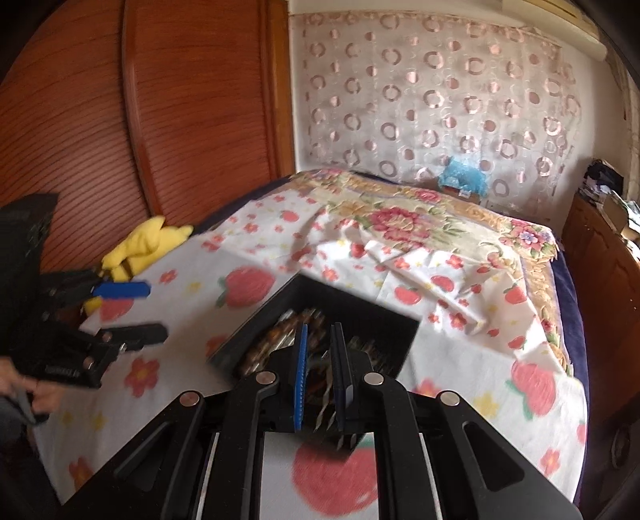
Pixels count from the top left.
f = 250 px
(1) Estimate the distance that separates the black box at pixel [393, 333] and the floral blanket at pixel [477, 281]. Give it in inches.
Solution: Roughly 23.8 inches
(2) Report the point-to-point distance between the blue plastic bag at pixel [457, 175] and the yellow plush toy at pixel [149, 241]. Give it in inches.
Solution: Roughly 74.6 inches
